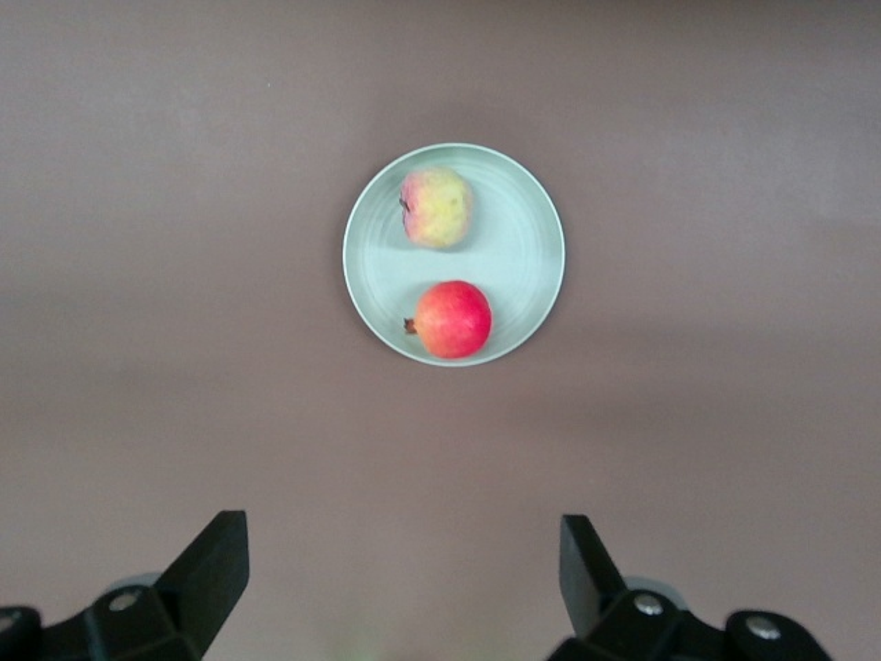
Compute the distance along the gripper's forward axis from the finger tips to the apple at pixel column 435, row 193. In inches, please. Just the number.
13.4

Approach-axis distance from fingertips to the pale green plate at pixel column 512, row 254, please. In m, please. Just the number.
0.414

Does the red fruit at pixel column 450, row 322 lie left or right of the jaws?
right

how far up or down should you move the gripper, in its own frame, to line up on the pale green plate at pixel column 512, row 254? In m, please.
0.096 up

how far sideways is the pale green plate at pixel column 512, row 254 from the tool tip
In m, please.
0.087 right

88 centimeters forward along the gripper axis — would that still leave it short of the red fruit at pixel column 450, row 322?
no

